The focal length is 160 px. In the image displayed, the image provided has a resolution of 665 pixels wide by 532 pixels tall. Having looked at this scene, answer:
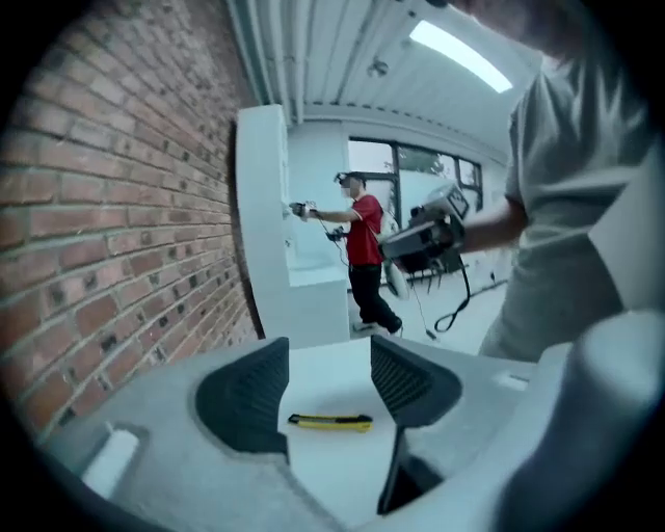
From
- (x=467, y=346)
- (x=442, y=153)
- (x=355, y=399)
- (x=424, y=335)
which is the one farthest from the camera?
(x=442, y=153)

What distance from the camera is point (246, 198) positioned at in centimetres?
77.1

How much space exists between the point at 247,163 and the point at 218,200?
10.39 inches

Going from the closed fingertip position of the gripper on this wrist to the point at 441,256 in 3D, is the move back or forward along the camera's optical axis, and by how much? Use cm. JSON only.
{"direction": "forward", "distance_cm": 13.6}

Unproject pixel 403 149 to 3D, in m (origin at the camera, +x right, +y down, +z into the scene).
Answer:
(1.272, -2.040, 2.269)

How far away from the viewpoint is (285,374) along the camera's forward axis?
0.085 metres

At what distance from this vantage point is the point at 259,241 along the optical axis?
839 millimetres

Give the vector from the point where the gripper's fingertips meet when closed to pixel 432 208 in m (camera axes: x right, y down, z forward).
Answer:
(0.178, -0.157, 0.142)

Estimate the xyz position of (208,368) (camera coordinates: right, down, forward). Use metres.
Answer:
(-0.048, 0.041, 0.045)

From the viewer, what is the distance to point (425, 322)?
1433 millimetres

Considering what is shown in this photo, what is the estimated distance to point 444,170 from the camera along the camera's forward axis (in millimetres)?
2512

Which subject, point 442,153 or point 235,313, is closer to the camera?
point 235,313

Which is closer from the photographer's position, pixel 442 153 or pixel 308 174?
pixel 308 174

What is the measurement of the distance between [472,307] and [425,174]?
243.6 centimetres

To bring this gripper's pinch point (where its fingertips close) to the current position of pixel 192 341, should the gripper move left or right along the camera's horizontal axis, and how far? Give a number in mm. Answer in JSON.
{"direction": "left", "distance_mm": 481}

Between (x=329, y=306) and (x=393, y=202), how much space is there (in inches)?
90.05

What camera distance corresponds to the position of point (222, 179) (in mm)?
687

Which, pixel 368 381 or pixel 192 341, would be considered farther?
pixel 192 341

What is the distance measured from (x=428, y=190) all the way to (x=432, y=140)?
0.999m

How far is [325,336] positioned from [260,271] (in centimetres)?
62.6

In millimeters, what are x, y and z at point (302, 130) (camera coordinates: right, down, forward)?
(-397, -1847, 1759)

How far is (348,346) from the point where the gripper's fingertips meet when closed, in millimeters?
401

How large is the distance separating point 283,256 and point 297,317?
415 millimetres

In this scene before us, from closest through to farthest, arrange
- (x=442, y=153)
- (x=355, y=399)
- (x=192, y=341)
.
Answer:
(x=355, y=399)
(x=192, y=341)
(x=442, y=153)

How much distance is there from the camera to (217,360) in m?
0.052

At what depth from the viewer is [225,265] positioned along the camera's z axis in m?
0.728

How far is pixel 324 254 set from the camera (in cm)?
217.8
